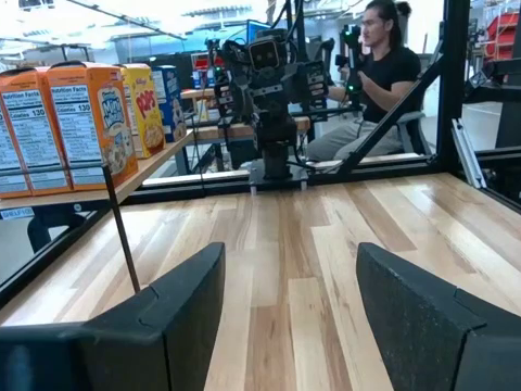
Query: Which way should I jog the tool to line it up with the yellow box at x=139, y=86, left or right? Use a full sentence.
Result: With the gripper as reference, the yellow box at x=139, y=86 sits to the left.
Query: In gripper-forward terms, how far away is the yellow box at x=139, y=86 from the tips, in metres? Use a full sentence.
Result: Moving straight along its axis, the tool tip reaches the level of the yellow box at x=139, y=86 after 0.409 m.
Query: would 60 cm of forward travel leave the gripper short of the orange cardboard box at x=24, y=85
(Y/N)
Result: N.
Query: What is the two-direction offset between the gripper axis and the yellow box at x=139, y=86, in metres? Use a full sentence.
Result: Aligning the claw with the yellow box at x=139, y=86 in the gripper's own frame takes 0.183 m left and 0.036 m up.
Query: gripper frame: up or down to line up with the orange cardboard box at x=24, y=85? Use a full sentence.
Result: For pointing at the orange cardboard box at x=24, y=85, the required vertical shift in the end effector's frame is up.
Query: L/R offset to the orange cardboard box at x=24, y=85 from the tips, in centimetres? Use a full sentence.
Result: The side offset from the fingertips to the orange cardboard box at x=24, y=85 works out to 23.5 cm left.
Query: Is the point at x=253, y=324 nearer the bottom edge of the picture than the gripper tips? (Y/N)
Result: Y.
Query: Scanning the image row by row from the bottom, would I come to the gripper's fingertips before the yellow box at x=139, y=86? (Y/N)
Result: Y.
